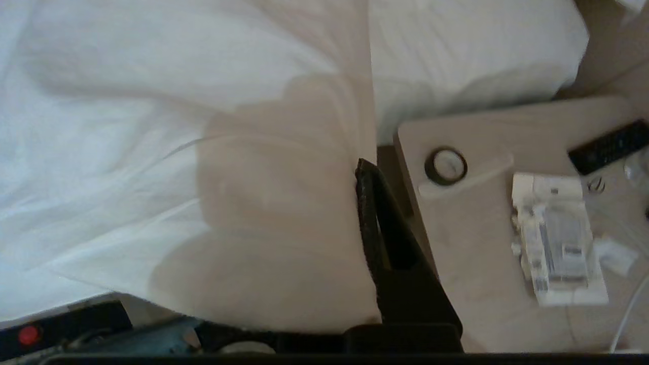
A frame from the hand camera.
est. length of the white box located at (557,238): 187 millimetres
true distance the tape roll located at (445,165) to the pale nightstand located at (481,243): 120 millimetres
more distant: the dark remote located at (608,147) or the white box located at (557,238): The dark remote
